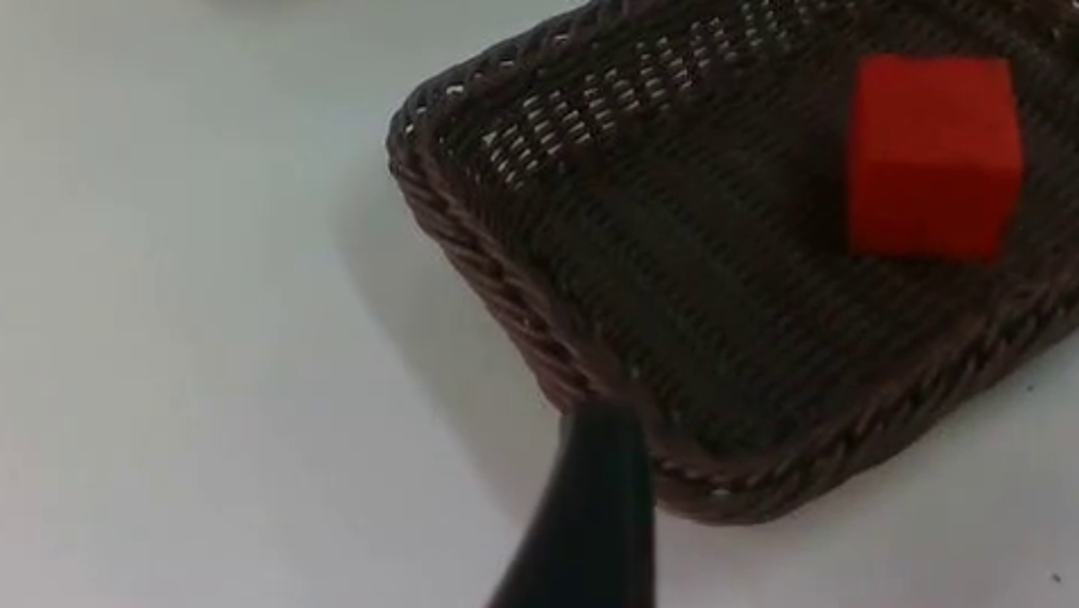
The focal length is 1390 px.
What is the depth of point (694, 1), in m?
0.512
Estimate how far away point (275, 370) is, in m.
0.479
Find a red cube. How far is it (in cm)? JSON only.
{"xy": [932, 121], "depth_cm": 45.5}
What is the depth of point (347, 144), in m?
0.549
